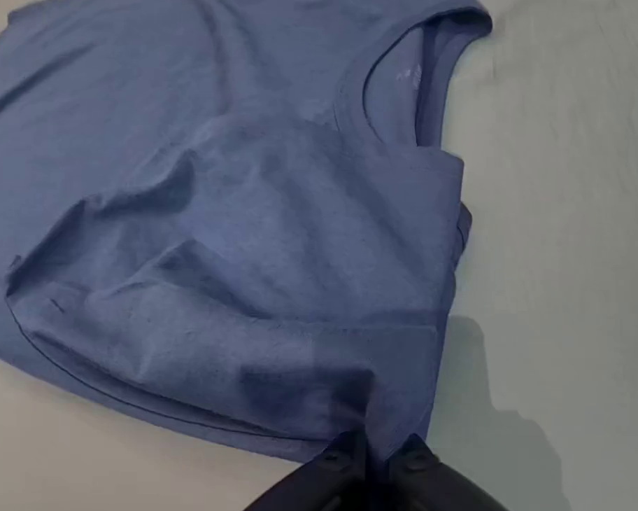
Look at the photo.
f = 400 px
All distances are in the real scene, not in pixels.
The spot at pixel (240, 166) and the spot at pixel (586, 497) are 9.9 in apart.
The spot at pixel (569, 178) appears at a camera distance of 8.2 in.
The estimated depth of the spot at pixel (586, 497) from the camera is 5.3 in.
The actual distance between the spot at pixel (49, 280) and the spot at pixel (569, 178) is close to 12.8 in.
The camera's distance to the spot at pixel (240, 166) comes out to 8.7 in.
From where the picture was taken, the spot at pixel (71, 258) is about 8.5 in away.
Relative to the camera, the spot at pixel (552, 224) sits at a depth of 7.8 in.
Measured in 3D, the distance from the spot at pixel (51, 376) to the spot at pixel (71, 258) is 2.8 in.
